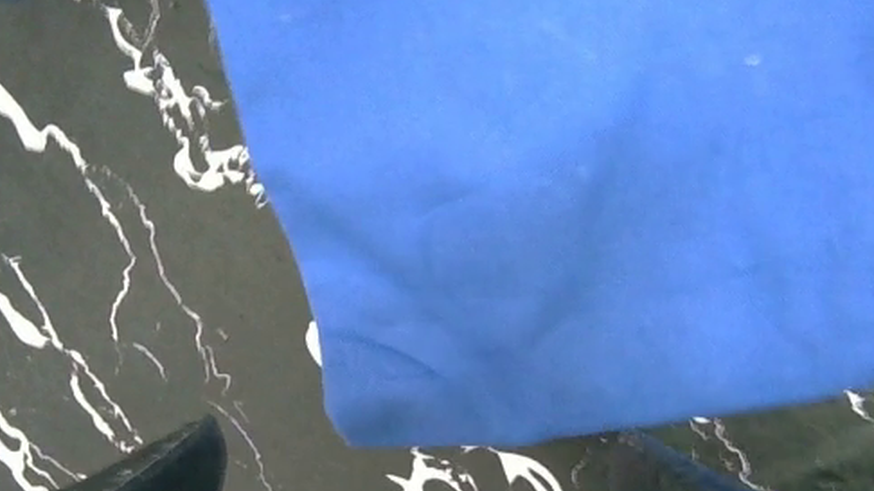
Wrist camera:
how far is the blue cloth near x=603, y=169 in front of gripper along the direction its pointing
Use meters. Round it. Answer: 0.07 m.
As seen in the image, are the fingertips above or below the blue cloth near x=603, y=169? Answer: Below.
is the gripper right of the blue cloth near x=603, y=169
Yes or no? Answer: No.
